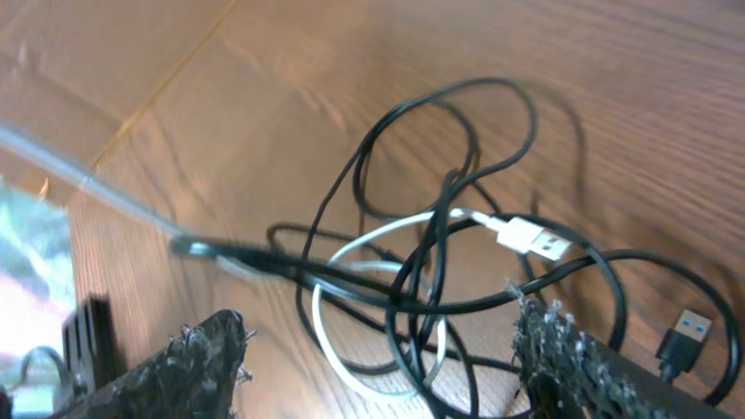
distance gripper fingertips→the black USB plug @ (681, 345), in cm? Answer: 19.9 cm
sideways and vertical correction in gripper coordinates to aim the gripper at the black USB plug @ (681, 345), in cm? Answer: right 16.5 cm, down 7.7 cm
